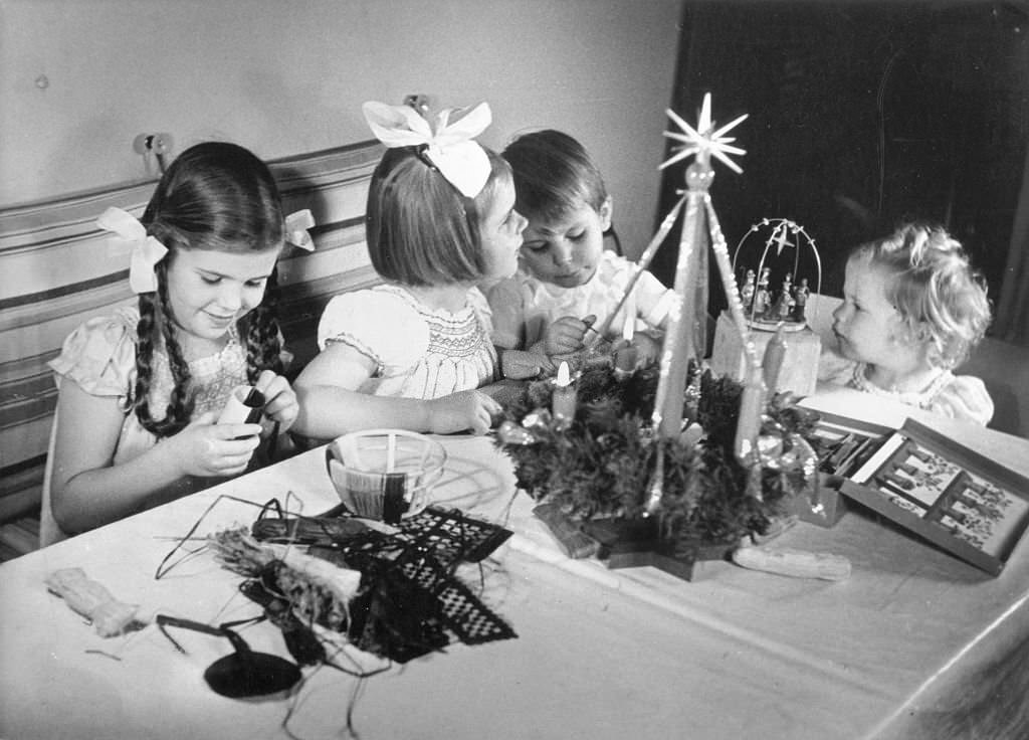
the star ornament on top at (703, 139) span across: 0.3 ft
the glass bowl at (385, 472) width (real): 0.4 ft
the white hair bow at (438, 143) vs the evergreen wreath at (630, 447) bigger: the evergreen wreath
